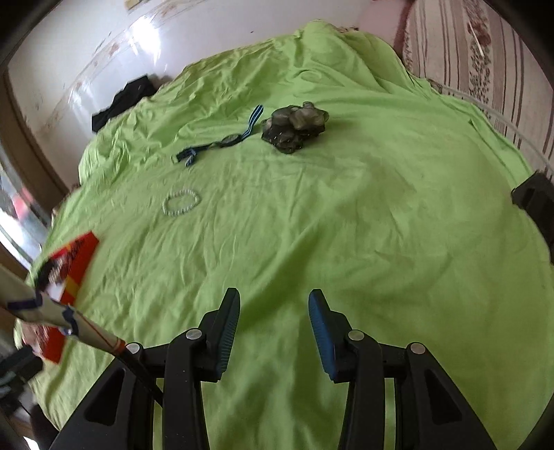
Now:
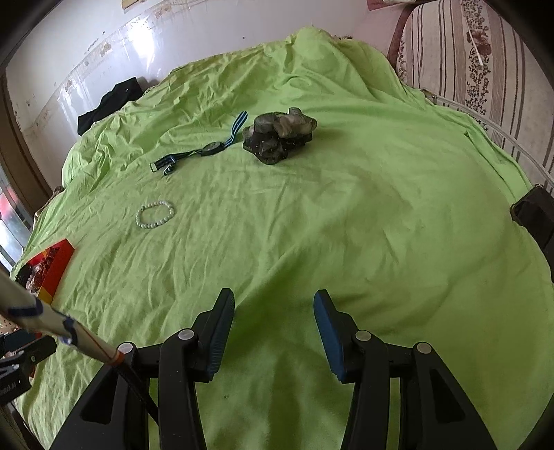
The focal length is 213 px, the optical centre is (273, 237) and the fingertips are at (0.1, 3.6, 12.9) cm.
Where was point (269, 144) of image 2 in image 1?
[286, 135]
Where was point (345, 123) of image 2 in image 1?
[355, 114]
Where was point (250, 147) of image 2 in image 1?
[269, 138]
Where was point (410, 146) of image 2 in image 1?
[415, 135]
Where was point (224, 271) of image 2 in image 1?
[251, 248]
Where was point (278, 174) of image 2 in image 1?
[295, 162]
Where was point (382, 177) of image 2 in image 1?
[389, 163]
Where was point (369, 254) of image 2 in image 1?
[378, 229]
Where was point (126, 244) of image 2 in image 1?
[154, 231]
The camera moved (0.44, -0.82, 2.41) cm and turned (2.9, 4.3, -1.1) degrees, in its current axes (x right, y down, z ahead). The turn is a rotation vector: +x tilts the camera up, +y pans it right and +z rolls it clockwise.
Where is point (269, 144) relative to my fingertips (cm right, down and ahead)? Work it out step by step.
Same point in image 1: (286, 135)
Lens distortion: small
Without the rotation = (286, 135) rotated by (-2.9, -4.3, 1.1) degrees = (272, 148)
Parallax in y = 148 − 144 = 4 px, too small to triangulate
Estimated depth ≈ 22.7 cm
Right of the camera ≈ -0.5 cm
Down from the camera ≈ -10.7 cm
Offset = (right, down, depth) − fingertips = (-0.5, -10.7, 22.7) − (0.1, 3.6, 12.9) = (-0.6, -14.3, 9.8) cm
Between the fingers? no
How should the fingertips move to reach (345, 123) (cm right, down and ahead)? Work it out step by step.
Same point in image 1: (355, 114)
Lens distortion: too large to triangulate
Estimated depth ≈ 26.3 cm
Right of the camera ≈ 10.3 cm
Down from the camera ≈ -16.5 cm
Offset = (right, down, depth) − fingertips = (10.3, -16.5, 26.3) − (0.1, 3.6, 12.9) = (10.2, -20.1, 13.4) cm
Between the fingers? no
